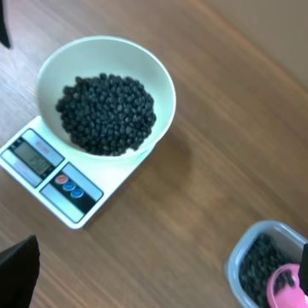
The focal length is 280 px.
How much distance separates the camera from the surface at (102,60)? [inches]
The depth is 15.5 in.

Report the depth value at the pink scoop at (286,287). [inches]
About 14.6 in from the camera.

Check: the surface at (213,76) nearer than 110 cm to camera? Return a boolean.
True

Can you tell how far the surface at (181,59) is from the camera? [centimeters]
Approximately 49.8 cm.

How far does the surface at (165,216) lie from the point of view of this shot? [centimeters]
Approximately 40.9 cm.

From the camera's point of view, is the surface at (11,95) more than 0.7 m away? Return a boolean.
False

